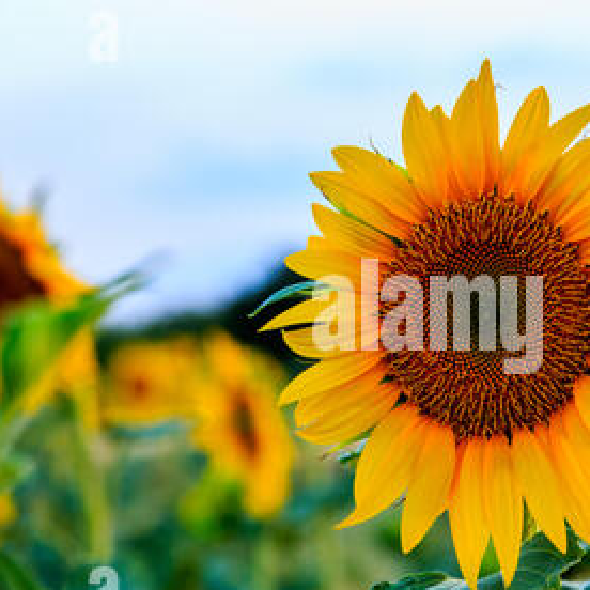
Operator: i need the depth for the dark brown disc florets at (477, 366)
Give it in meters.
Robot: 0.699 m
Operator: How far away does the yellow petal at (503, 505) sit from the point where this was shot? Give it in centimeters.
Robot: 67.7 cm
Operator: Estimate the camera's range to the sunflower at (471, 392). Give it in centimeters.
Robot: 69.4 cm
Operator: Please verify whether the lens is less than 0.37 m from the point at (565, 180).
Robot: No
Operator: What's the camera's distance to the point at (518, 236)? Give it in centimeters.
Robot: 69.8 cm
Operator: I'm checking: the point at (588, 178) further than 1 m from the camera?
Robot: No
